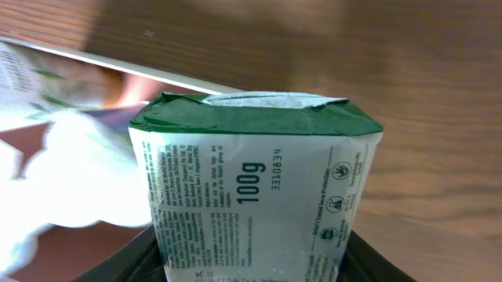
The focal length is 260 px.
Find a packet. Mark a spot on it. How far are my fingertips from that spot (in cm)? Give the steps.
Where the fingertips would meet: at (248, 233), depth ~ 9.5 cm
Packet: at (255, 157), depth ~ 5.6 cm
Ahead = object depth - fingertip depth = 5.6 - 9.5 = -3.9 cm
Right of the fingertips ~ 0.2 cm
Down from the fingertips ~ -3.1 cm
Straight-line distance = sqrt(ahead**2 + right**2 + down**2) = sqrt((-3.9)**2 + 0.2**2 + (-3.1)**2) = 5.0 cm
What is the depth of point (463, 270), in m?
0.23
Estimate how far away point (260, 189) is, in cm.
6.0
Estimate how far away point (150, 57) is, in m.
0.23
